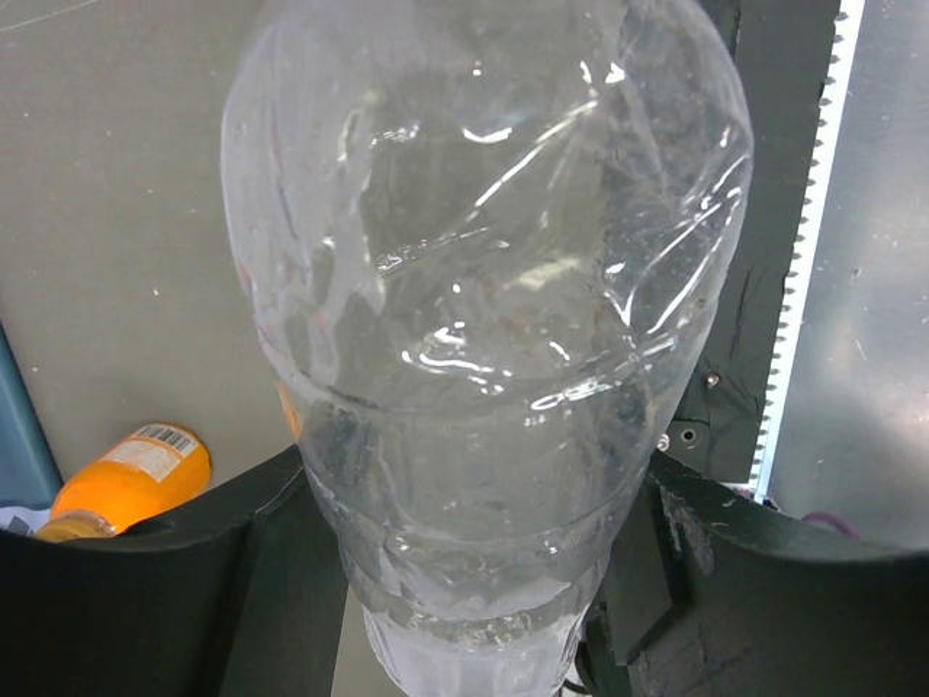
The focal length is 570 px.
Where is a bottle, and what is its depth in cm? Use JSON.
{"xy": [156, 471], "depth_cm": 34.3}
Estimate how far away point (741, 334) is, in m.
0.359
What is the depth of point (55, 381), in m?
0.384
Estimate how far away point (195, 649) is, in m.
0.064
